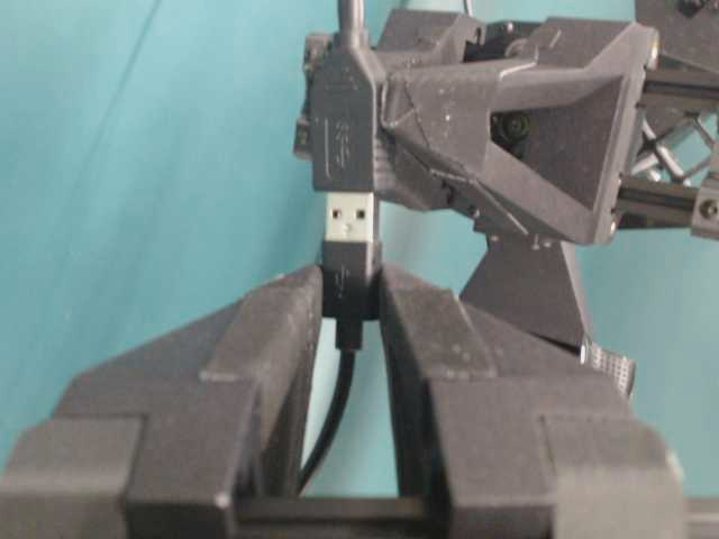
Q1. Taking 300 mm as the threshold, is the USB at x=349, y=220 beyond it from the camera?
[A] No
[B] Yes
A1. [A]

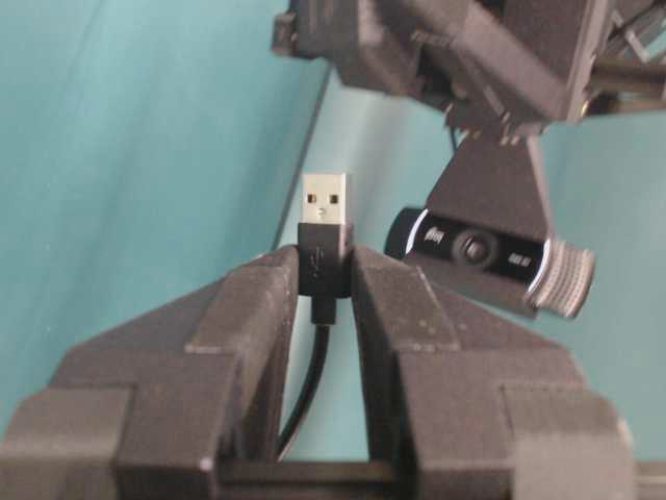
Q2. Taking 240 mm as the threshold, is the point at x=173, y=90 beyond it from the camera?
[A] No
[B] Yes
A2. [B]

